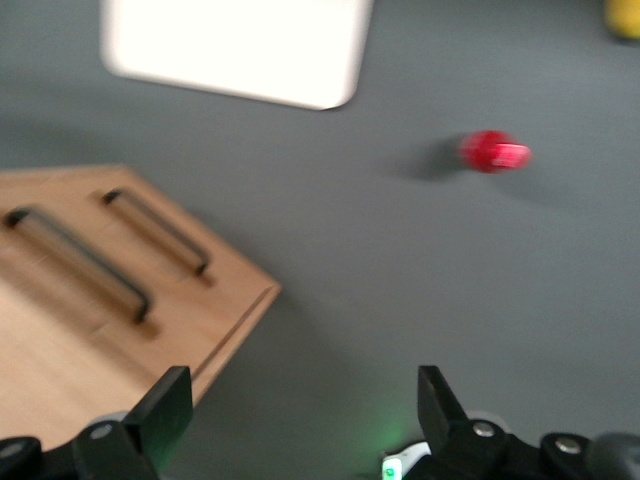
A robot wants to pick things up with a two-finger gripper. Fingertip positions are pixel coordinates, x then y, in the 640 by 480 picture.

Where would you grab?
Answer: [[468, 177], [531, 137]]

